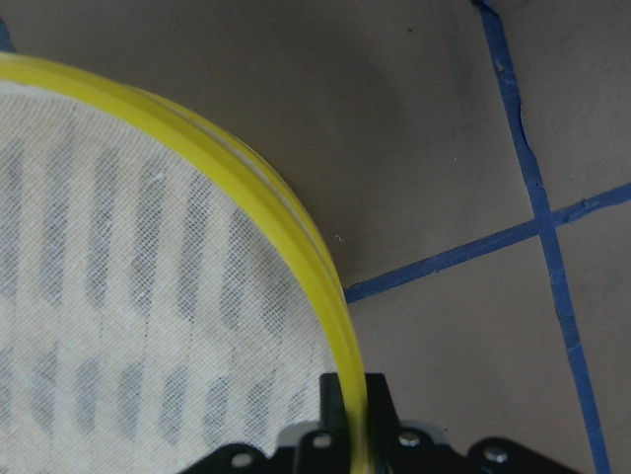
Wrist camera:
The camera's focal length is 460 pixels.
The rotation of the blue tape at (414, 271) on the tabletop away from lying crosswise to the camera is 20°.
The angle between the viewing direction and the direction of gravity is 13°.
